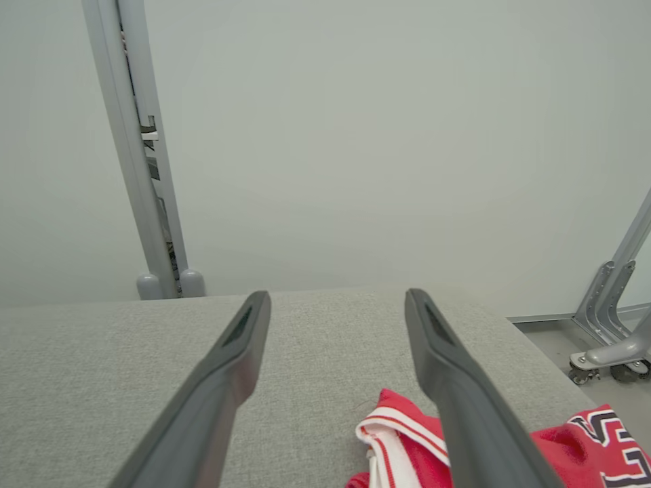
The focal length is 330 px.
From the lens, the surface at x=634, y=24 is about 0.54 m away.
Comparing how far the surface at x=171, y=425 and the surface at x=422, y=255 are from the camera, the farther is the surface at x=422, y=255.
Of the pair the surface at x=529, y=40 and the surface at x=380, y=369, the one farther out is the surface at x=529, y=40.
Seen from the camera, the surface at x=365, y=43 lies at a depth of 0.51 m.
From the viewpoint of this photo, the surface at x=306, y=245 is 0.64 m away.
